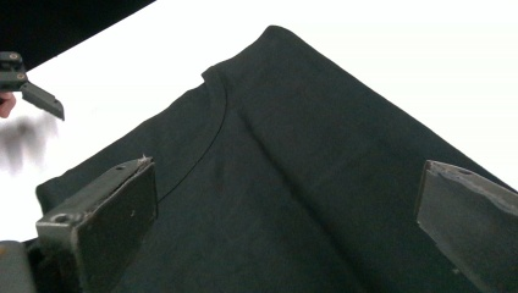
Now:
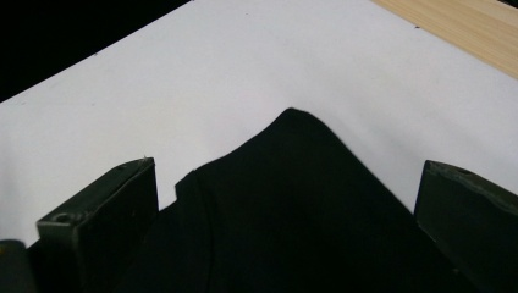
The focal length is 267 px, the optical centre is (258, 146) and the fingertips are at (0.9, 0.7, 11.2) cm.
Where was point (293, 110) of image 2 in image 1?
[275, 27]
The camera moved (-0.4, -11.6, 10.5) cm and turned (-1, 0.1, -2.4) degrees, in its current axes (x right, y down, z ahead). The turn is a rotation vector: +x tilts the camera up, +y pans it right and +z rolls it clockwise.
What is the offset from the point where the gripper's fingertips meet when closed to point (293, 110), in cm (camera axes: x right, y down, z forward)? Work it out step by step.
Same point in image 1: (275, 27)
Lens distortion: small
Corrected for the turn = (275, 27) rotated by (1, -0.1, 2.4) degrees = (280, 22)
Parallax in y = 22 - 110 = -88 px
Pixels from centre = 22 - 146 = -124 px
Depth = (focal length * move down - pixels from centre * move ahead) / parallax = (267 * (-11.6) - (-124) * 10.5) / (-88) = (-3097.2 - (-1302)) / (-88) = -1795.2 / (-88) = 20.4 cm
Right of the camera = (x - centre x) * depth / focal length = (293 - 258) * 20.4 / 267 = 2.7 cm
Down from the camera = (y - centre y) * depth / focal length = (110 - 146) * 20.4 / 267 = -2.8 cm
From the fingertips = (right, down, depth) - fingertips = (2.7, -2.8, 20.4) - (0.9, 0.7, 11.2) = (1.8, -3.5, 9.2) cm
Between the fingers? no
